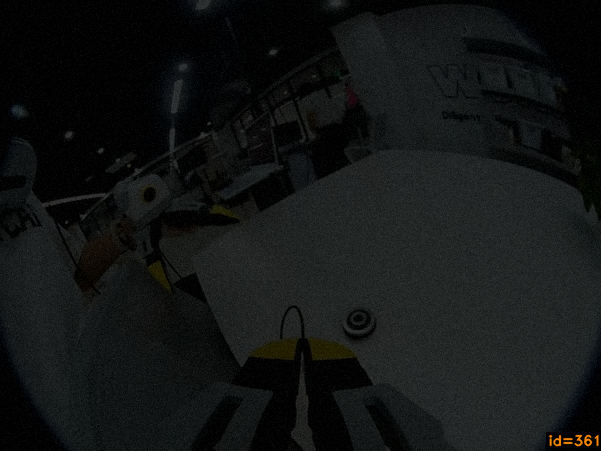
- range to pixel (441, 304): 214 mm
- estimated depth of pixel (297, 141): 2684 mm
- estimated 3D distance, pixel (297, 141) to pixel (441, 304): 2909 mm
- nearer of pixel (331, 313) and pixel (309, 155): pixel (331, 313)
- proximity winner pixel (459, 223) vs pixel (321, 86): pixel (459, 223)
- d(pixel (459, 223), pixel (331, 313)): 332 mm
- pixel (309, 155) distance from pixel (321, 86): 2267 mm
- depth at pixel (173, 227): 291 mm
